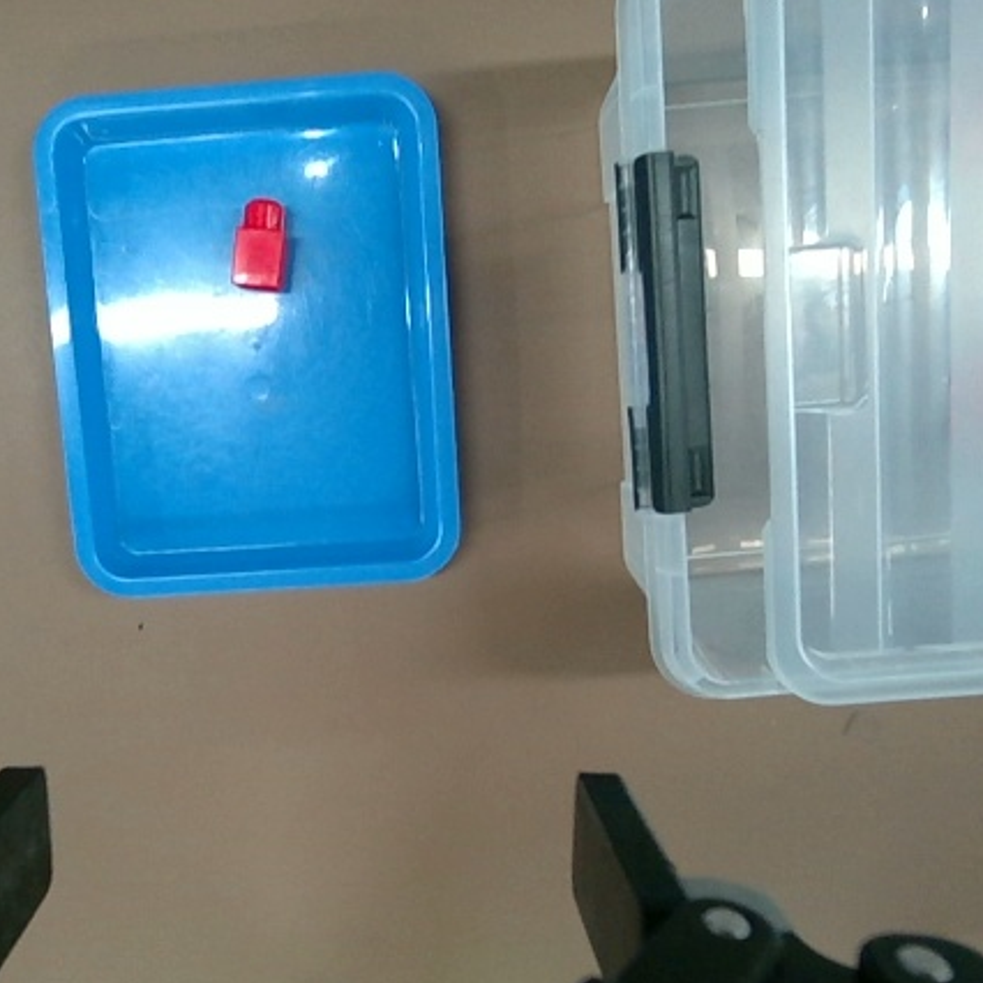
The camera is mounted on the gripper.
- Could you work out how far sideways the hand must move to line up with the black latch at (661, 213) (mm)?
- 153 mm right
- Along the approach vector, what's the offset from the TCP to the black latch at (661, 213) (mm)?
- 285 mm
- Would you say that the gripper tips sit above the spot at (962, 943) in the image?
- yes
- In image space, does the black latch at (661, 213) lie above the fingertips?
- yes
